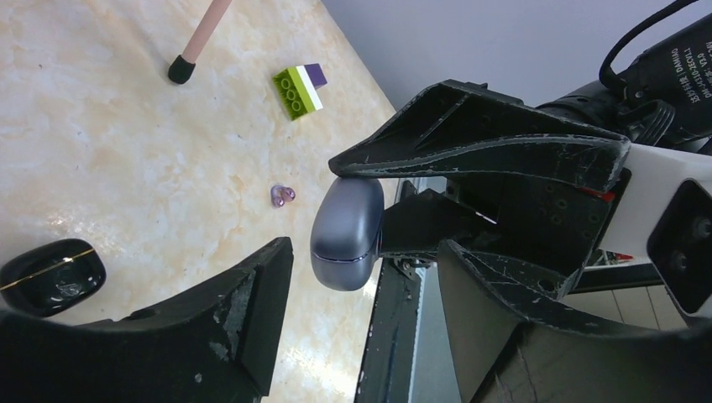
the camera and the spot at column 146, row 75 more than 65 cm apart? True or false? false
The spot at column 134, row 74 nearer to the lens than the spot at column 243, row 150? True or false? true
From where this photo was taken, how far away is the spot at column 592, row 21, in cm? 63.8
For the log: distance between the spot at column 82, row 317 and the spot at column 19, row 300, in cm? 4.5
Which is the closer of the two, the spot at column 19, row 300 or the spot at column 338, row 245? spot at column 338, row 245
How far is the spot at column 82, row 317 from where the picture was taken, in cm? 25.9
